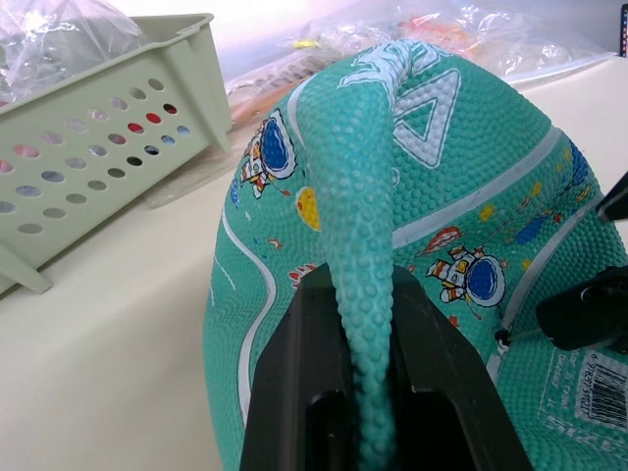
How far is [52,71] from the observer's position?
0.920 ft

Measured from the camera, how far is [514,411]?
0.401 feet

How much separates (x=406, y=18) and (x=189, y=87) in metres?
0.439

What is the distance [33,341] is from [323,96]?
256mm

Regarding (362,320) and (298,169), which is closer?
(362,320)

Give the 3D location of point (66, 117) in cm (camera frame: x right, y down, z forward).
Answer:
(-16.3, -8.0, 25.2)

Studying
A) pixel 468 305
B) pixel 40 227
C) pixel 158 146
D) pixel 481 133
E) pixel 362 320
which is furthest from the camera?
pixel 158 146

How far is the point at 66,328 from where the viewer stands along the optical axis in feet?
0.801

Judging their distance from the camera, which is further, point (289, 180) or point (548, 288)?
point (548, 288)

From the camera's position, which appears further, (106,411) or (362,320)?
(106,411)

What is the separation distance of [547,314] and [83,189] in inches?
11.37

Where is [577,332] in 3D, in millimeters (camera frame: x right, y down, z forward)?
(83, 29, 121)

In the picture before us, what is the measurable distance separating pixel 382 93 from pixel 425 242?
0.048m

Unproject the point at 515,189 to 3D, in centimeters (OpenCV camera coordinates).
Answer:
(6.3, -1.5, 12.0)

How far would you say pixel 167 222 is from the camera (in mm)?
316

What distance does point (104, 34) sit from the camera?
0.309 meters

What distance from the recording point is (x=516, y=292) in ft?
0.470

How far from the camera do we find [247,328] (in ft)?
0.415

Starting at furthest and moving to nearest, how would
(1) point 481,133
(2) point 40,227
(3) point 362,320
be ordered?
(2) point 40,227 > (1) point 481,133 > (3) point 362,320

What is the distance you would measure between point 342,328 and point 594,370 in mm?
111

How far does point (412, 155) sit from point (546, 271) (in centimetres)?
8.8

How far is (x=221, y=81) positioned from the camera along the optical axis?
1.174 ft

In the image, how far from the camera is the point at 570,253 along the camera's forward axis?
0.497ft
